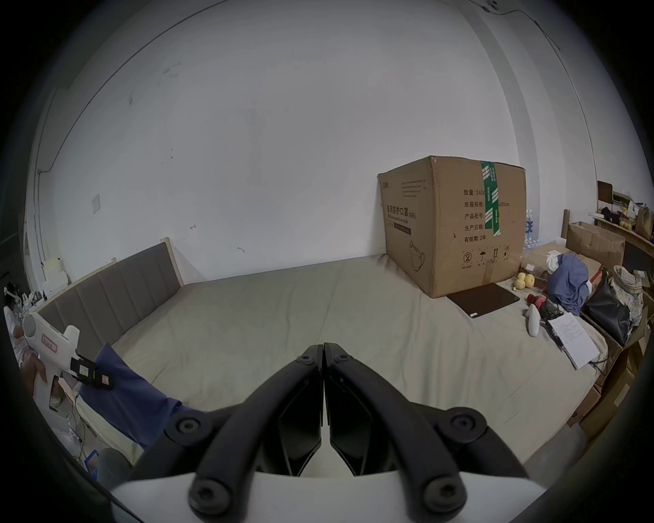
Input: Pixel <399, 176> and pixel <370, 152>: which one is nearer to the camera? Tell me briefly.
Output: Of pixel <399, 176> and pixel <370, 152>, the shallower in depth is pixel <399, 176>.
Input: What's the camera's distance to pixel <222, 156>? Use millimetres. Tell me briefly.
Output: Pixel <222, 156> sits 987 mm from the camera.
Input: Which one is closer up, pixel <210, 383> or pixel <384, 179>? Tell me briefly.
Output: Measured from the camera, the closer of pixel <210, 383> and pixel <384, 179> is pixel <210, 383>.
